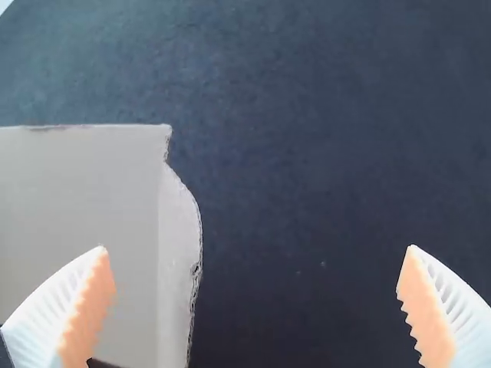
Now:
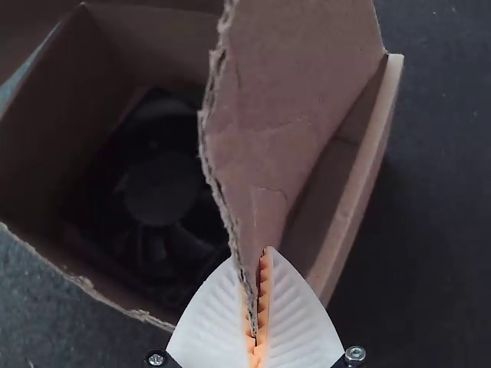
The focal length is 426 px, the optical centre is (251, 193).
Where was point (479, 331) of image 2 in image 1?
out of view
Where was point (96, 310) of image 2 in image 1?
out of view
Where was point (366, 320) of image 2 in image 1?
out of view
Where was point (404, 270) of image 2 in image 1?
out of view
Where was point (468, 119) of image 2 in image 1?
out of view
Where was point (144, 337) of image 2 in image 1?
out of view
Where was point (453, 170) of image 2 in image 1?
out of view
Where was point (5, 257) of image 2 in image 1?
out of view
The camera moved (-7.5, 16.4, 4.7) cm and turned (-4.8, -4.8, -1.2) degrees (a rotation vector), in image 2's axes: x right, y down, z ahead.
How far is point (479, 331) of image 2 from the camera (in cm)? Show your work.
In image 1: out of view, so can't triangulate
Depth: about 17.8 cm
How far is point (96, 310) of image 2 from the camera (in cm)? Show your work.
In image 1: out of view, so can't triangulate
Depth: about 22.2 cm
